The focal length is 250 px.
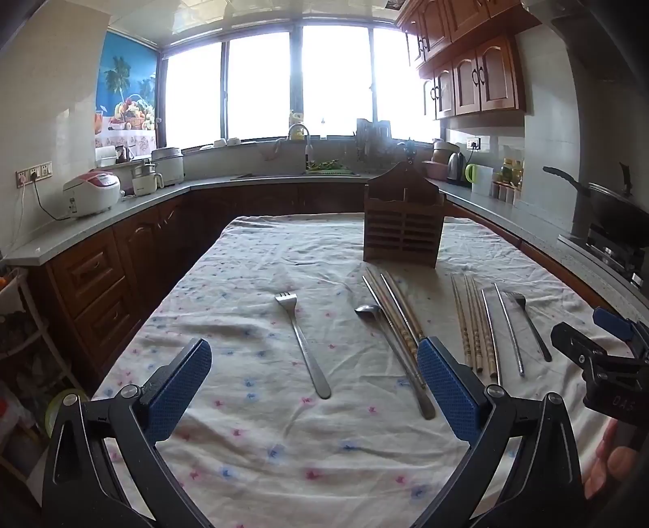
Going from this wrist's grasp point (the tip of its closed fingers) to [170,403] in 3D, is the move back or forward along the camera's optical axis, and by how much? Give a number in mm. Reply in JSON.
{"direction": "back", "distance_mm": 63}

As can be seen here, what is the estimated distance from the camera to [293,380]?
216mm

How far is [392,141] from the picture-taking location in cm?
160.9

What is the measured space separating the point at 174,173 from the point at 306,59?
1.478m

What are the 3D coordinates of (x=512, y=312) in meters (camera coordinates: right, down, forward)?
(0.303, 0.069, 0.285)

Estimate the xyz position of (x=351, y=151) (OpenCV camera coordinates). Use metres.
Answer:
(0.305, -0.880, 1.763)

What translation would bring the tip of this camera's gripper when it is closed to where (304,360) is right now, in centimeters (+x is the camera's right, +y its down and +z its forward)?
(-0.7, 5.9, 11.0)

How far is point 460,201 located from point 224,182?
127.5cm

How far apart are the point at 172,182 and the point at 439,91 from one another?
2.069m

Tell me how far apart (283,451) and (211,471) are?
5.8 centimetres

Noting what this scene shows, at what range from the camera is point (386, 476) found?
124 mm

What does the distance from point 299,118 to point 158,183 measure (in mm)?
1168

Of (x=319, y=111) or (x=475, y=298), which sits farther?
(x=319, y=111)

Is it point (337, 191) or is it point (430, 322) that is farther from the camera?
point (337, 191)

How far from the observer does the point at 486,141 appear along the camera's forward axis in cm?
124.6

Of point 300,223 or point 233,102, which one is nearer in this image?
point 300,223

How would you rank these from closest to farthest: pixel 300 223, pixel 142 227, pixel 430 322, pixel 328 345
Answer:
1. pixel 328 345
2. pixel 430 322
3. pixel 300 223
4. pixel 142 227

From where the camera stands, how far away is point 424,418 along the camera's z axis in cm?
16.7

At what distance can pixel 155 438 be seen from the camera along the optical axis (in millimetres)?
55

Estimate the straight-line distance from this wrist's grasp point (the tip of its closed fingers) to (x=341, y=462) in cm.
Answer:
10.9

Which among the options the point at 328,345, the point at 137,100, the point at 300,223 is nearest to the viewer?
the point at 328,345

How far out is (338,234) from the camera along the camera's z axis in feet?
1.905

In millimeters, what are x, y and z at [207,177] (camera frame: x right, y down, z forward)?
(-891, -758, 1904)

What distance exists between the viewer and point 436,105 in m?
1.369

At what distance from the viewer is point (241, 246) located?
20.93 inches

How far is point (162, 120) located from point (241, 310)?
2464 mm

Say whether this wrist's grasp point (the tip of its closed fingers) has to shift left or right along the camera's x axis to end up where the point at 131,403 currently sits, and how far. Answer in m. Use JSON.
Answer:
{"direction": "left", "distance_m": 0.056}
